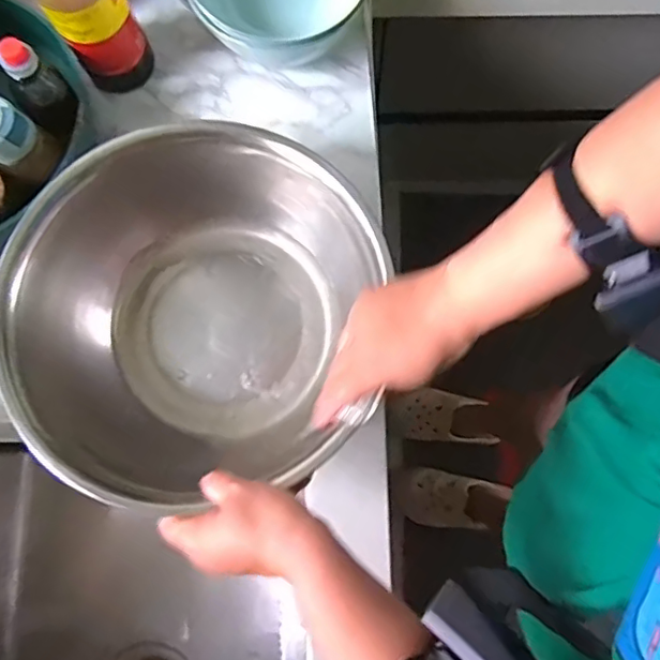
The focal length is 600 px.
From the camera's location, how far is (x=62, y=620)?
0.749 m

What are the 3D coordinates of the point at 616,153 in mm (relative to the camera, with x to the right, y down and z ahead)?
(162, -100, 329)

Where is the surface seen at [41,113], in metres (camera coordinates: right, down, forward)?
(-0.283, -0.214, 0.591)

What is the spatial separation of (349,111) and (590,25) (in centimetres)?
36.4

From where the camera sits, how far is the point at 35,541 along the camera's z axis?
744 mm

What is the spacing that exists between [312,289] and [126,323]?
0.193 meters

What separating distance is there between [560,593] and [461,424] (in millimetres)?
914

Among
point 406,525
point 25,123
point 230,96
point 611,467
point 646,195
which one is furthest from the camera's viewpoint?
point 406,525

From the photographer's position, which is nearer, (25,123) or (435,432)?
(25,123)

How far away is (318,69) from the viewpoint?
67.4 cm

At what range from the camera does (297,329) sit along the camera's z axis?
0.621 m

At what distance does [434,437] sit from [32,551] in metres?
0.803

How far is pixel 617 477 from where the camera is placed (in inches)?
14.26

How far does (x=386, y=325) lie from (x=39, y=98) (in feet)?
1.278

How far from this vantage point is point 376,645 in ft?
1.197

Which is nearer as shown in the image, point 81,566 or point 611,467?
point 611,467

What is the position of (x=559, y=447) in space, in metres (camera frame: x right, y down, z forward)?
(0.187, 0.094, 0.487)

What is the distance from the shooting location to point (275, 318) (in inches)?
24.59

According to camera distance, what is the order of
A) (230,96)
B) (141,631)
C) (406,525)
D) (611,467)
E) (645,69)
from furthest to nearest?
(406,525)
(645,69)
(141,631)
(230,96)
(611,467)

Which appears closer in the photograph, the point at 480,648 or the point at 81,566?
the point at 480,648

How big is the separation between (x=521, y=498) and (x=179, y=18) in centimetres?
64.2

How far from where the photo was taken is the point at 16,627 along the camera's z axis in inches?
28.69

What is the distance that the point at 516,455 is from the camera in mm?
1252
